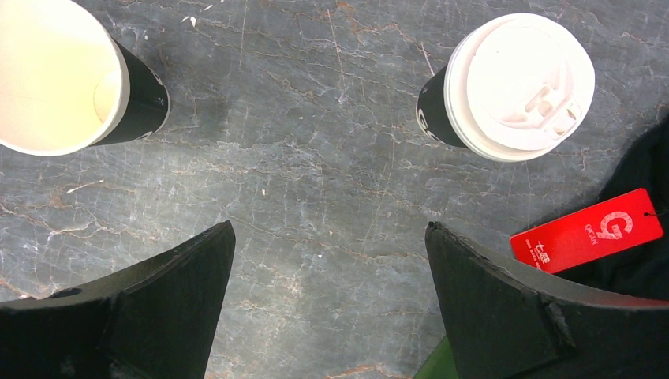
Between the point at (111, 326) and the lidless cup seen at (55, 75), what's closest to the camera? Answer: For the point at (111, 326) versus the lidless cup seen at (55, 75), closer to the camera is the point at (111, 326).
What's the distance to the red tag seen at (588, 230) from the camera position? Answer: The red tag seen at (588, 230) is at a depth of 0.321 meters.
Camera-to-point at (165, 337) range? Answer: Judging by eye, the point at (165, 337) is 0.089 meters from the camera.
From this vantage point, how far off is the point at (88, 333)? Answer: Seen from the camera, the point at (88, 333) lies at a depth of 0.061 meters.
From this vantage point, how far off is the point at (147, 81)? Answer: From the lens, the point at (147, 81) is about 0.236 meters away.
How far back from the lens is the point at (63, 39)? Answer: The camera depth at the point at (63, 39) is 0.202 meters.
